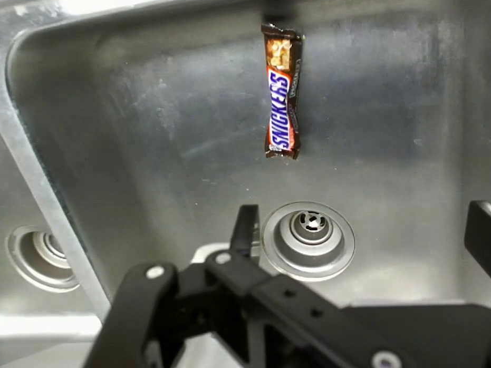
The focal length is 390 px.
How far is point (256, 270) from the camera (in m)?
0.108
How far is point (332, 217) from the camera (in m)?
0.433
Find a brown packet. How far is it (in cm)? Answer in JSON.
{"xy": [282, 94], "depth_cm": 36.2}
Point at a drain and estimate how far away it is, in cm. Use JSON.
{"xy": [308, 242], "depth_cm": 46.6}
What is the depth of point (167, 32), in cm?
36.1
